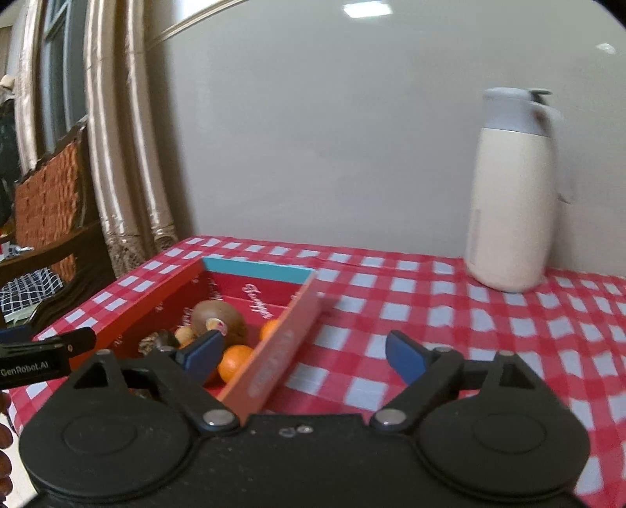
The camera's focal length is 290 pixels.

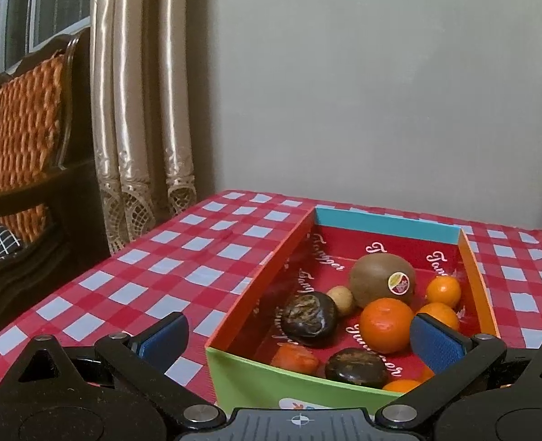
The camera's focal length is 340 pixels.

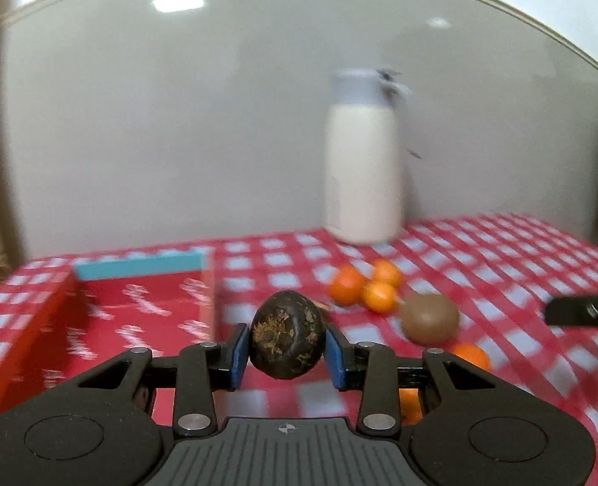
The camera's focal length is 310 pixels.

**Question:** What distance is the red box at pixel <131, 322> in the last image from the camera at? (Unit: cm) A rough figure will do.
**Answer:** 29 cm or so.

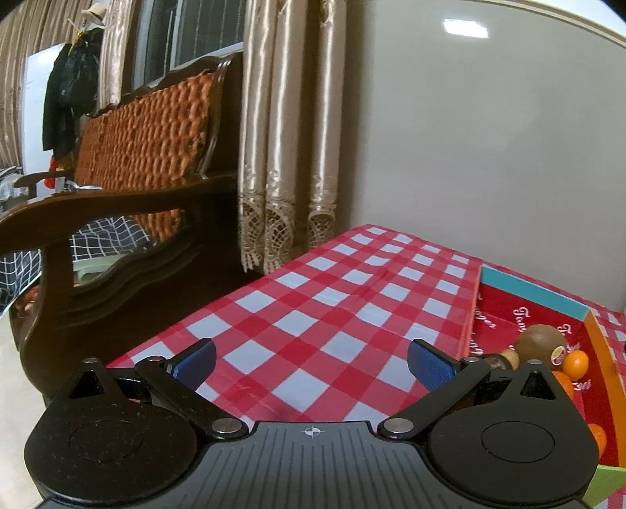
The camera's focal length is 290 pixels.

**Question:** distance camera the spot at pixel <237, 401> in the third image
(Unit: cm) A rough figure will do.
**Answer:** Its depth is about 21 cm.

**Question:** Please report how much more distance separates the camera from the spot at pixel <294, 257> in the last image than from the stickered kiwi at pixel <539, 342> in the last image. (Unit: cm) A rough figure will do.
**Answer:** Roughly 45 cm.

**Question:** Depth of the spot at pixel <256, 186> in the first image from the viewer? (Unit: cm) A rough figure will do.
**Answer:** Estimated at 59 cm.

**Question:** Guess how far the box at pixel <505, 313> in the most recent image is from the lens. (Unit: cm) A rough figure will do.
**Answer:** Close to 30 cm.

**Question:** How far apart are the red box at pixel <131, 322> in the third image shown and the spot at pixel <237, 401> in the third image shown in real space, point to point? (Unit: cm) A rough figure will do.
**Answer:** Around 16 cm.

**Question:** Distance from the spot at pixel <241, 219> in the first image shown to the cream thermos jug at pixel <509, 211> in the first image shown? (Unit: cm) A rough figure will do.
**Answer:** It comes to 53 cm.

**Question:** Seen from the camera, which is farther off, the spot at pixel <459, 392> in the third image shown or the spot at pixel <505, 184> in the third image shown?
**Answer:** The spot at pixel <505, 184> in the third image shown is further away.

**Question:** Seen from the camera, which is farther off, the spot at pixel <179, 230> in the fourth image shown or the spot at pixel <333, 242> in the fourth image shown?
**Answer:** The spot at pixel <179, 230> in the fourth image shown sits farther back.

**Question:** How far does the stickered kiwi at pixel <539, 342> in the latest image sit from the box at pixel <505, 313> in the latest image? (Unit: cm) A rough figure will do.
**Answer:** About 11 cm.

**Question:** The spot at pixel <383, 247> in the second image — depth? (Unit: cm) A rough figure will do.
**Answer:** Close to 36 cm.

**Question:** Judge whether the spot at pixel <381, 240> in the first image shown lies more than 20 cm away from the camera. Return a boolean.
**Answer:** true

